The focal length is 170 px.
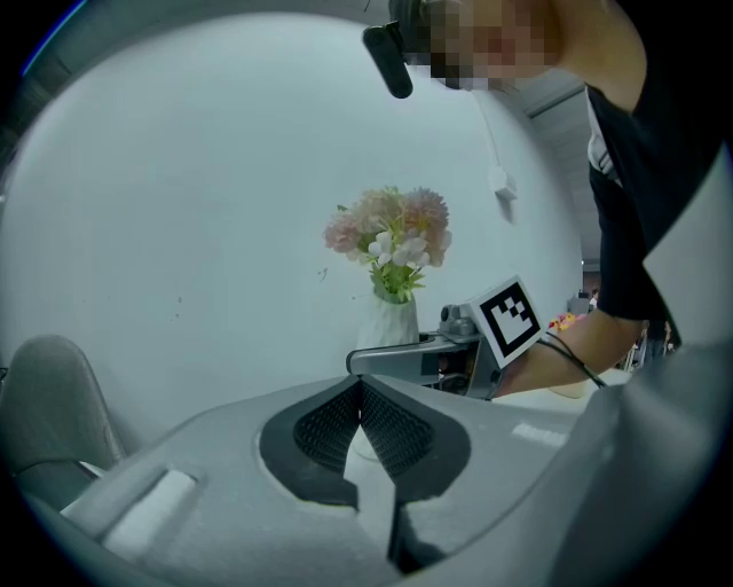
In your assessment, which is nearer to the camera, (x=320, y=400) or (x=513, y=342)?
(x=320, y=400)

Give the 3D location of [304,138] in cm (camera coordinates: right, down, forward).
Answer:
(-12.1, -29.6, 26.0)

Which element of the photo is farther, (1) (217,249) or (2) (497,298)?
(1) (217,249)

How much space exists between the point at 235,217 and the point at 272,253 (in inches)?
3.59

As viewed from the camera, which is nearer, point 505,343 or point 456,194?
point 505,343

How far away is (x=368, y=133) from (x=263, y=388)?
1.765ft

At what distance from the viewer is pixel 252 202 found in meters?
0.238

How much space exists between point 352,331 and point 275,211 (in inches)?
9.40

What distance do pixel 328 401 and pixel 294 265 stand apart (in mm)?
230

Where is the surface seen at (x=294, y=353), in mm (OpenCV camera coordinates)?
(-117, 103, 262)

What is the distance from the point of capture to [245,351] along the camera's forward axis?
9.36 inches

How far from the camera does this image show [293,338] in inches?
10.30

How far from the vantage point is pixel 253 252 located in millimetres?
242

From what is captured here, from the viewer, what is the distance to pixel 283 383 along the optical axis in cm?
25.4

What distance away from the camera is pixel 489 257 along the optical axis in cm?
41.1

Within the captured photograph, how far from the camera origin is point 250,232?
0.240m

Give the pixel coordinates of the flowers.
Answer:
(395, 229)

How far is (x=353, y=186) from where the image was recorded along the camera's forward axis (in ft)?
0.955

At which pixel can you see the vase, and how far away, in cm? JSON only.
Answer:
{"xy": [388, 322], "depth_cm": 15.5}
